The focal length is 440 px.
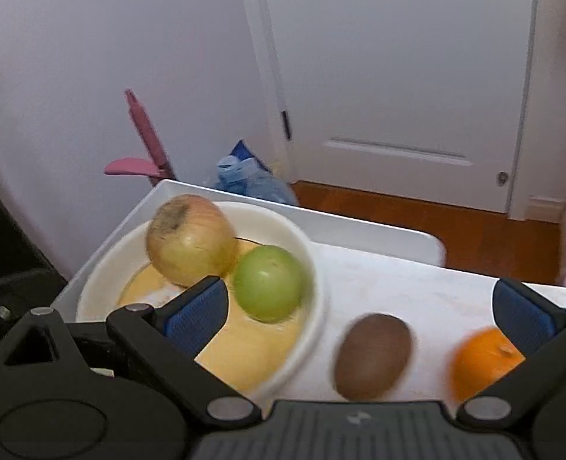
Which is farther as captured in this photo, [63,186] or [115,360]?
[63,186]

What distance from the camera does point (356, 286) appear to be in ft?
1.14

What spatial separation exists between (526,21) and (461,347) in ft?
3.21

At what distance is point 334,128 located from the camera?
4.644 ft

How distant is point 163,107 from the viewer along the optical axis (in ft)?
3.44

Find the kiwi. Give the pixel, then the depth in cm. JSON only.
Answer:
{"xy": [373, 356], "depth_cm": 26.9}

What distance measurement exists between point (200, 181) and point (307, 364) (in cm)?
100.8

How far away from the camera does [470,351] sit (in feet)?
0.80

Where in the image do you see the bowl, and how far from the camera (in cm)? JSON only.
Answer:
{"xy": [313, 287], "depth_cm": 31.8}

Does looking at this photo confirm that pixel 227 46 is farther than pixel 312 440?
Yes

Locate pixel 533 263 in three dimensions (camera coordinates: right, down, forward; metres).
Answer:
(0.765, 0.120, 1.199)

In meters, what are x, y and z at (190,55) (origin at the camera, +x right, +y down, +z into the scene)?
(-0.256, -0.450, 1.081)

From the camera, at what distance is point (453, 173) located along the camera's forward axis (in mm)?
1323

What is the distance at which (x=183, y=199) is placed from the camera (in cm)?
35.3

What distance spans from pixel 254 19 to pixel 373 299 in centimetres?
114.5

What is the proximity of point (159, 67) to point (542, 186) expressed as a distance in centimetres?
116.5

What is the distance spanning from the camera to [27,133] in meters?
0.73

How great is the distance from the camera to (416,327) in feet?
1.01

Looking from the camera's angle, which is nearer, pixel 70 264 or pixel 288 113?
pixel 70 264

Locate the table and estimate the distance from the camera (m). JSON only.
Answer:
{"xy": [410, 287], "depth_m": 0.334}

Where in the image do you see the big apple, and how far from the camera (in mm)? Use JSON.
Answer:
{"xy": [191, 241], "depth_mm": 330}
